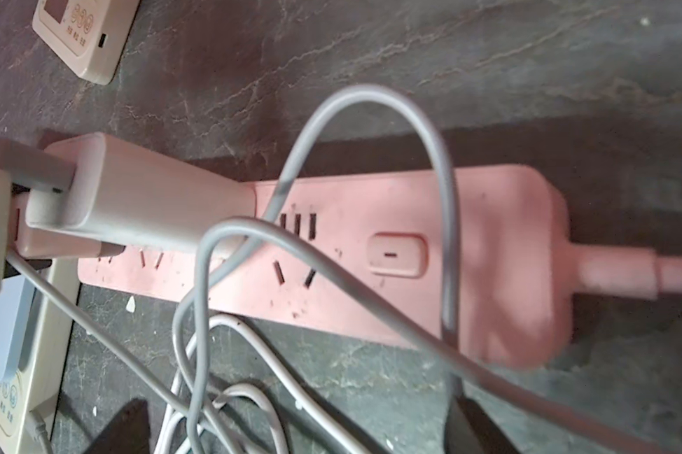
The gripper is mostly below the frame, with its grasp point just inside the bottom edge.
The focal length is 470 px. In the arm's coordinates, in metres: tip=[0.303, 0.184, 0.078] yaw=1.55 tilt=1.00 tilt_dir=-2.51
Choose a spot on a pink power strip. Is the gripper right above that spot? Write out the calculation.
Pink power strip: at (366, 219)
Going straight down, the gripper lands at: (444, 390)
Gap right in the picture ≈ -0.006 m
Gap up in the picture ≈ 0.046 m
Picture right, in the arm's axes = (cos(yaw), sin(yaw)) = (cos(1.55), sin(1.55)) = (0.021, 1.000)
Picture up, in the arm's axes = (-sin(yaw), cos(yaw)) = (-1.000, 0.021)
Move = gap right * picture right + gap up * picture up = -0.006 * (0.021, 1.000) + 0.046 * (-1.000, 0.021) = (-0.046, -0.005) m
Goal = tip + move = (0.303, 0.184) + (-0.046, -0.005) = (0.257, 0.179) m
Distance to move = sqrt((-0.046)^2 + (-0.005)^2) = 0.046 m
Lined up (within 0.02 m)? 0.046 >= 0.02, so no
